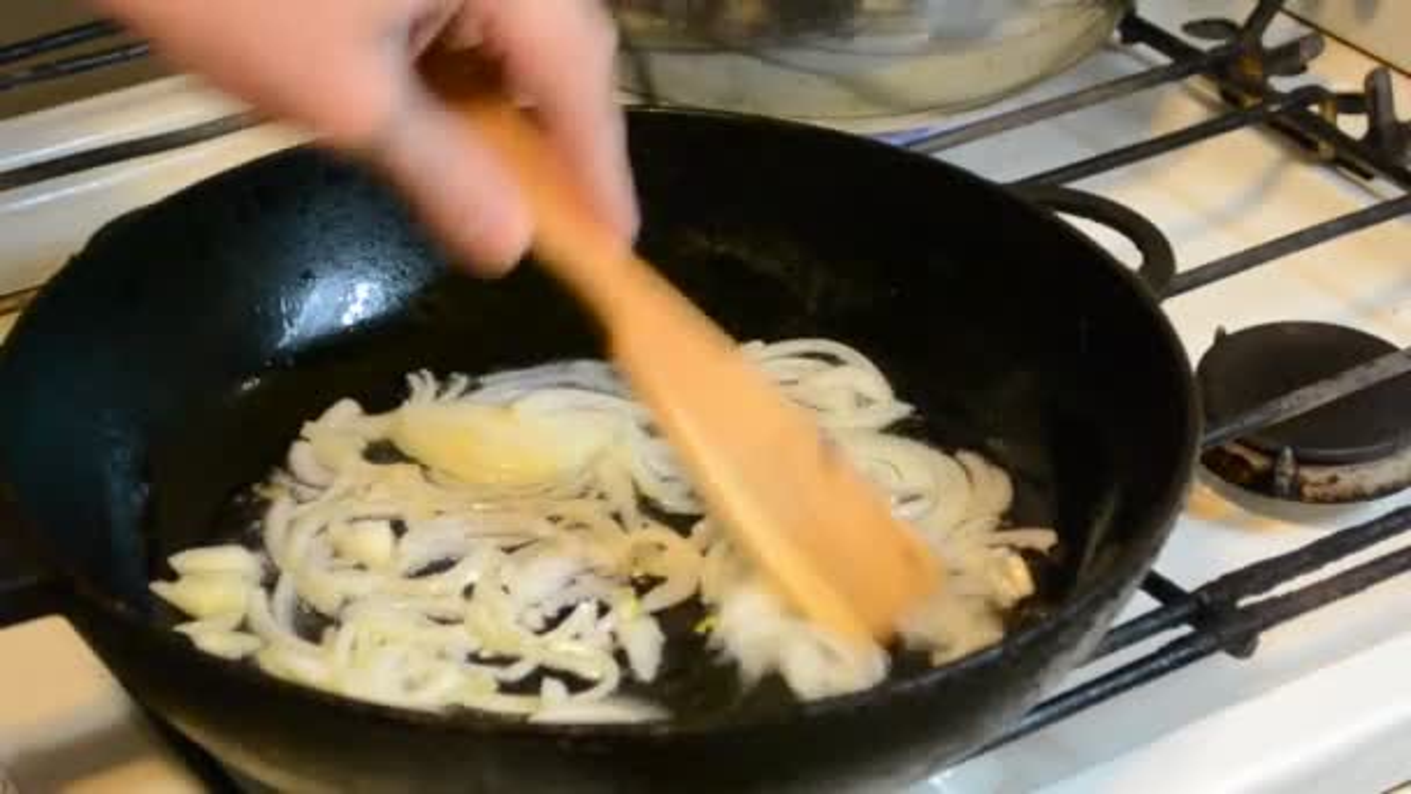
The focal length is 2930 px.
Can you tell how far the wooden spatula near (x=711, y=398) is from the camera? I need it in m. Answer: Close to 0.627 m.
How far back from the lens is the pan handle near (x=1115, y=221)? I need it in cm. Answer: Looks like 69.1 cm.
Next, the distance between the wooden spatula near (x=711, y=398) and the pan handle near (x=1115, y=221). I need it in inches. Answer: They're about 4.8 in apart.
